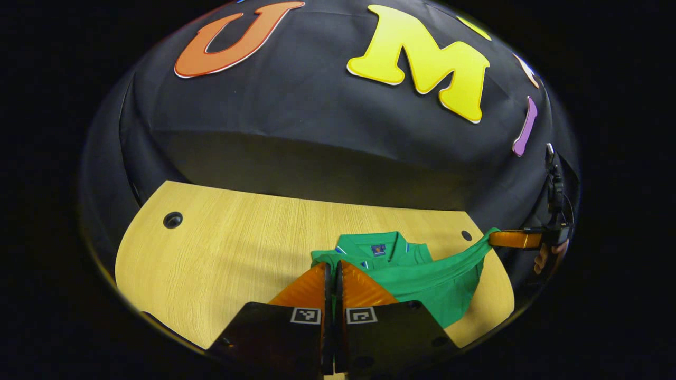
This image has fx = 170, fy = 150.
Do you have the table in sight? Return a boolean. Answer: true
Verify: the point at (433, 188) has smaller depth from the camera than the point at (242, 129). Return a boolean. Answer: false
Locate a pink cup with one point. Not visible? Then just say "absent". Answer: absent
